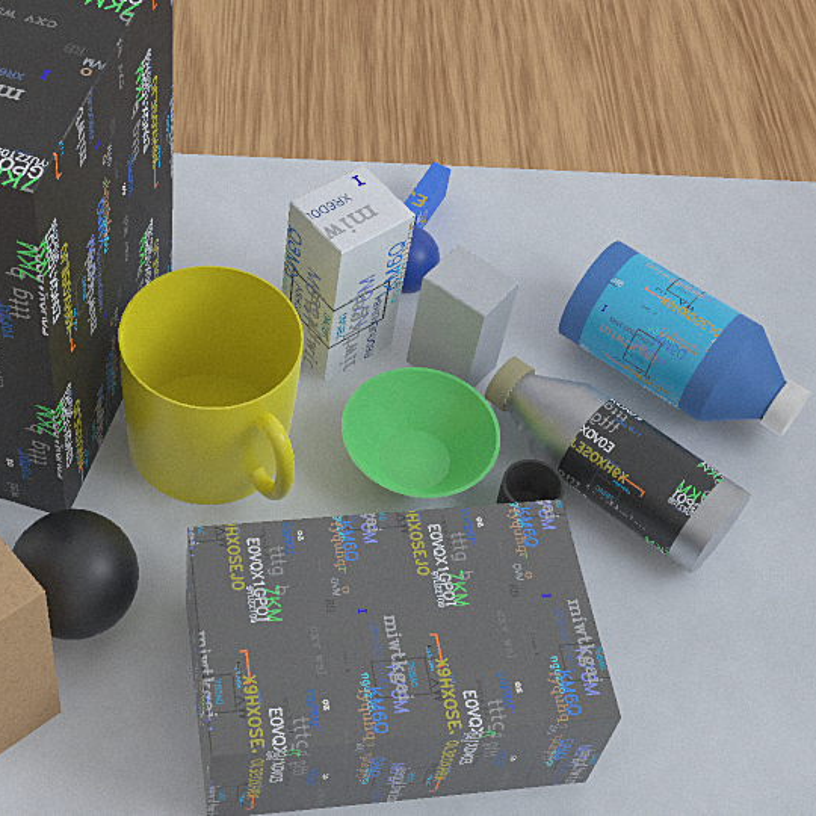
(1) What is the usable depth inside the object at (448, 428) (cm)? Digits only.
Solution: 2.8
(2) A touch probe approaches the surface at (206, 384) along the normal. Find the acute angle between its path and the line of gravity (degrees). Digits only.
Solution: 0
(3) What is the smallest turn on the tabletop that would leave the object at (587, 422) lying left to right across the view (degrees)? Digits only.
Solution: 39
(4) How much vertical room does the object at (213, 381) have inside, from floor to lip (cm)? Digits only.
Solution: 9.2
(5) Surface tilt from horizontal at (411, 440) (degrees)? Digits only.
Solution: 0
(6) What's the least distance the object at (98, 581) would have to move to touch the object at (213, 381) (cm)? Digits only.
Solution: 4.9
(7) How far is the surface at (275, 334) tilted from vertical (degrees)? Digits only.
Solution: 2
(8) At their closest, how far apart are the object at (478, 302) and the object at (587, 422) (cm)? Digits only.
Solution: 1.5
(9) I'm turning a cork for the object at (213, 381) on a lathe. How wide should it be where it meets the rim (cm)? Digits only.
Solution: 9.4
